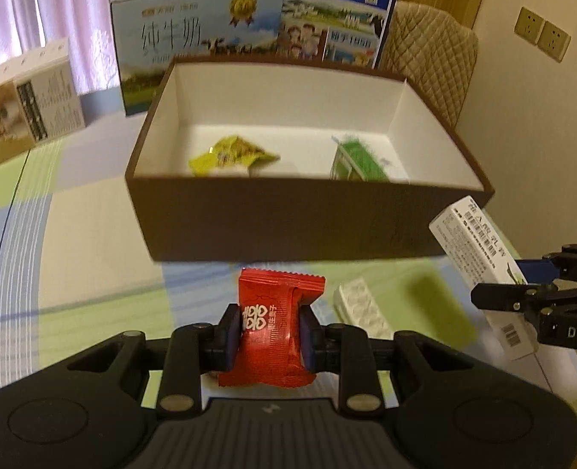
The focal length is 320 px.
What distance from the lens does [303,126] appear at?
480 millimetres

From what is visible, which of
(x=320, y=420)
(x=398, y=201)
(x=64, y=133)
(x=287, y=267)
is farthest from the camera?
(x=64, y=133)

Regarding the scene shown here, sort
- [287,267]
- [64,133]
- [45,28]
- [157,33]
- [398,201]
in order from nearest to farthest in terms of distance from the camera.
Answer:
1. [398,201]
2. [287,267]
3. [157,33]
4. [64,133]
5. [45,28]

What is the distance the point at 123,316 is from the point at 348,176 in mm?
292

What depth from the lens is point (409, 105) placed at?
1.389ft

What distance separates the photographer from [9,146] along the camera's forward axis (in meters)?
0.34

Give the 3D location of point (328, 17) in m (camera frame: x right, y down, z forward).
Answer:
(0.077, -0.395, 0.483)

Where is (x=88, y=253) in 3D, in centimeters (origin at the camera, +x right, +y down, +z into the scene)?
(-21.9, 2.1, 30.0)

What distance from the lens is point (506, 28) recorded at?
0.61m

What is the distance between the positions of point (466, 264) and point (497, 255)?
0.03m

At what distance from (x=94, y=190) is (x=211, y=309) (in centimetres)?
22.7

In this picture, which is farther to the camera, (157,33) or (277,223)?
(157,33)

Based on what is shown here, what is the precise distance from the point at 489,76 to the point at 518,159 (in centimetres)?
26.4

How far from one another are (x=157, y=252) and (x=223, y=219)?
0.08 meters

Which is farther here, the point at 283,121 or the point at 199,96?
the point at 283,121

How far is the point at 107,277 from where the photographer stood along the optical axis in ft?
0.95

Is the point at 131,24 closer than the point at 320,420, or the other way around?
the point at 320,420

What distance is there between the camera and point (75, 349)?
236 mm

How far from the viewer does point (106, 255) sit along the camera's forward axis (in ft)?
0.99

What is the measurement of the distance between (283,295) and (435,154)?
1.073 feet

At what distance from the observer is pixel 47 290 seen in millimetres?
263

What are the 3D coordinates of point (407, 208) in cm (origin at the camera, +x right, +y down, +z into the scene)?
(11.0, -2.4, 28.0)

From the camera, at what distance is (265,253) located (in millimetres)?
313
